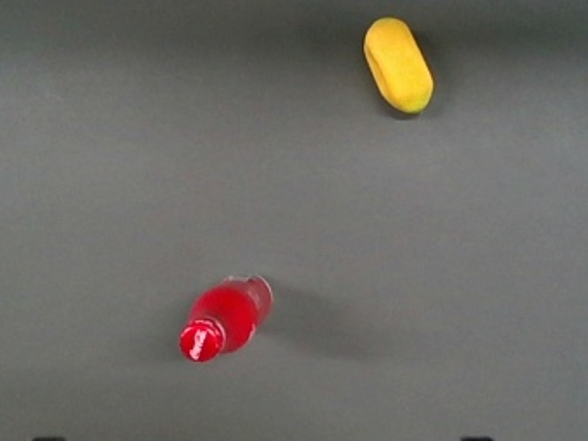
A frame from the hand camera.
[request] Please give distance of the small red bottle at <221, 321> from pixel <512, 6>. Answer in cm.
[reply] ~38cm.
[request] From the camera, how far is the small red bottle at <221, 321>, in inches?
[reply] ~20in.
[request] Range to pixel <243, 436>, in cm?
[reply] ~66cm.
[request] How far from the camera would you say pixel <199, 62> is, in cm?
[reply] ~64cm.
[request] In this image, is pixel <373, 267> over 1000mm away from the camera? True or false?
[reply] False.
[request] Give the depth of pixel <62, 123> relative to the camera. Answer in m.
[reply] ~0.66m.
